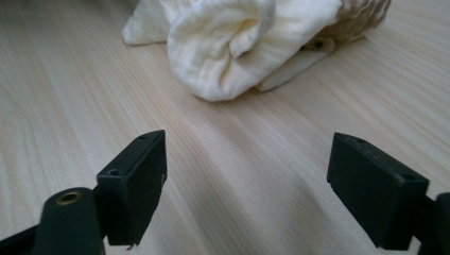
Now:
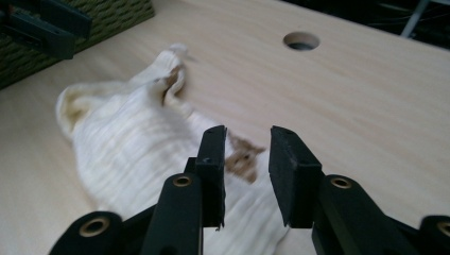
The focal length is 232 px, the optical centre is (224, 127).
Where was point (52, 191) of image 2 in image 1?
[162, 60]
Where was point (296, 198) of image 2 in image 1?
on the gripper
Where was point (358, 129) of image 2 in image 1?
out of view
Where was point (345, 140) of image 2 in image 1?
out of view
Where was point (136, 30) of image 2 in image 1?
out of view
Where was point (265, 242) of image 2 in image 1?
out of view
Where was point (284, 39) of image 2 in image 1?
out of view
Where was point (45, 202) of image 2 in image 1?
[156, 70]
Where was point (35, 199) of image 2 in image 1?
[143, 66]
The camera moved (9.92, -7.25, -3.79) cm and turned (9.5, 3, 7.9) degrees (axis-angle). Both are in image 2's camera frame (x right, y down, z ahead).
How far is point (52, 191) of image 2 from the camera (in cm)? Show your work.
Match in image 1: (162, 60)
Lens distortion: small
With the camera's turn undone = (162, 60) rotated by (-9.5, -3, -7.9) degrees = (145, 109)
Shift in x = 145 - 52 = 93 px
Pixels from centre = 145 - 224 = -79 px
Depth = (focal length * move right - pixels from centre * move ahead) / shift = (232 * 9.92 - (-79) * (-3.79)) / 93 = (2301.44 - 299.41) / 93 = 2002.03 / 93 = 21.5 cm
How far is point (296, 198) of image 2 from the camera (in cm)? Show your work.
Match in image 1: it moves with the camera, so can't triangulate
Estimated depth: about 7.3 cm
